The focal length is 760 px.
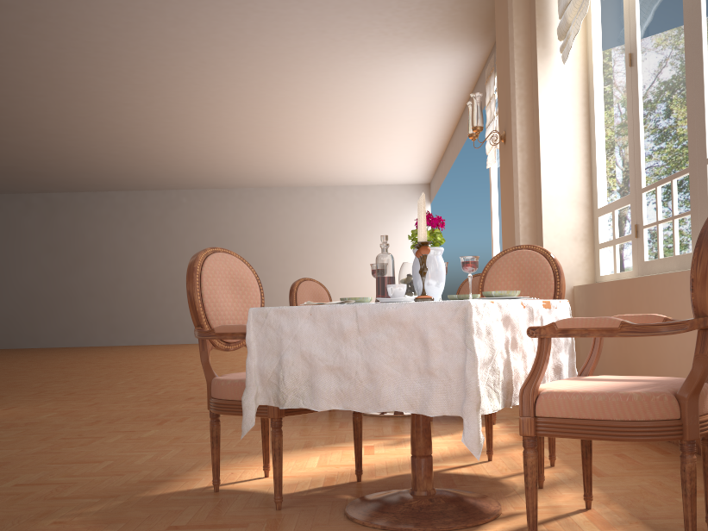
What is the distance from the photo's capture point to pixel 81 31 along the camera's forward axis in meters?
9.07

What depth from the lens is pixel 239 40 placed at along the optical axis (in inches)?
371

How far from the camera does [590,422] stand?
6.33 ft

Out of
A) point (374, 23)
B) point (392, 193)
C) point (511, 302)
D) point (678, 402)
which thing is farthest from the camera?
point (392, 193)

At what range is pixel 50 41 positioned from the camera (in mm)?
9385

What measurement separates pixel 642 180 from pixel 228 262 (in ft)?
8.23

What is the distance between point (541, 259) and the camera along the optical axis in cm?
321

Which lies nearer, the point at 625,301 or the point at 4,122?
the point at 625,301

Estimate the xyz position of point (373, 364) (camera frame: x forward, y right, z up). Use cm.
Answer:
(213, 6, -28)

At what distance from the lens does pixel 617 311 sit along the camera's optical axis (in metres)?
4.29

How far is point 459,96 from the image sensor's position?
12019 millimetres

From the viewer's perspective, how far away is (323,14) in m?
8.66

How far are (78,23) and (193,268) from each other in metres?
6.99

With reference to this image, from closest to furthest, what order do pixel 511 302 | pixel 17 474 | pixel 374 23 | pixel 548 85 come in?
pixel 511 302, pixel 17 474, pixel 548 85, pixel 374 23

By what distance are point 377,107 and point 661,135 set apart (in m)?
8.82

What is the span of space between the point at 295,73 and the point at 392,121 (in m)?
3.14

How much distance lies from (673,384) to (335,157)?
14.6m

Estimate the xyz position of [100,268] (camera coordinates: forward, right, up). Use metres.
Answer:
(20.01, -6.54, -0.09)

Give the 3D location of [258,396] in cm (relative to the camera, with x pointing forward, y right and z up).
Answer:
(238, -30, -41)

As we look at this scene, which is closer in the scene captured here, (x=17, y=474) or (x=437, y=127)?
(x=17, y=474)

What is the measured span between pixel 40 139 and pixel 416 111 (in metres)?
6.92

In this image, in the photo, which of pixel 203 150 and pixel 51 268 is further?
pixel 51 268

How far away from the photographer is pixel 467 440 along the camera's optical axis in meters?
1.93
